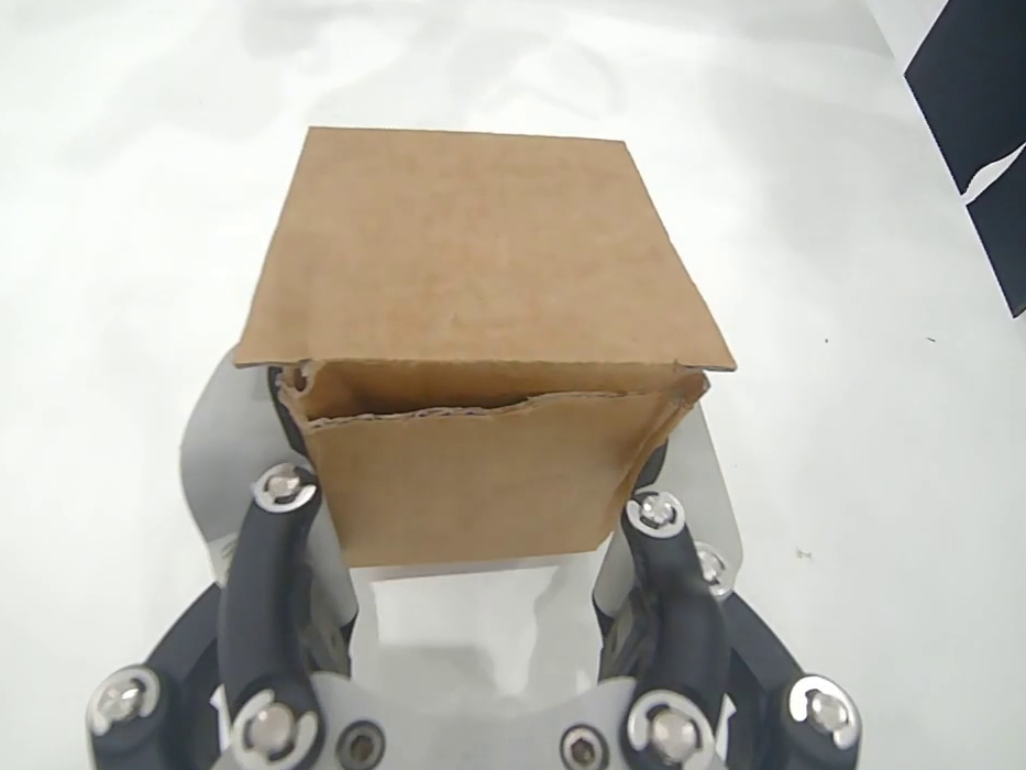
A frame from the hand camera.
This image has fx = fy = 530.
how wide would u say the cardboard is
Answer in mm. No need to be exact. Around 85 millimetres.
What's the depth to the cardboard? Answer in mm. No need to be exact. Around 97 millimetres.
